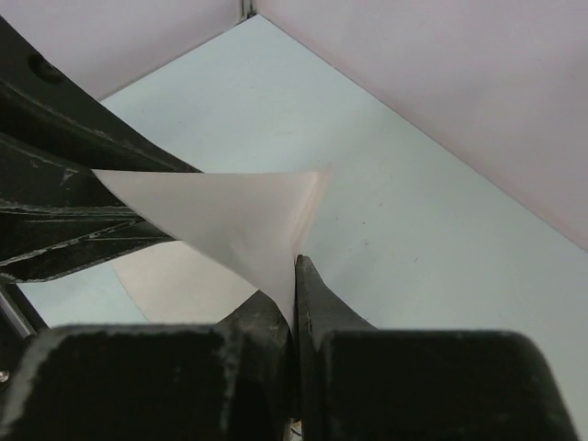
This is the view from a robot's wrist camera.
Between point (389, 197) and point (24, 118), the more distant from the lens is point (389, 197).
Ranking point (242, 205) and point (559, 324) by depth, the farther comes out as point (559, 324).
The real-world distance between point (410, 410) and point (389, 197) is approximately 0.637 m.
Point (273, 327) lies at roughly 0.078 m from the camera.
In this photo, of point (410, 410) and point (18, 312), the more distant one is point (18, 312).
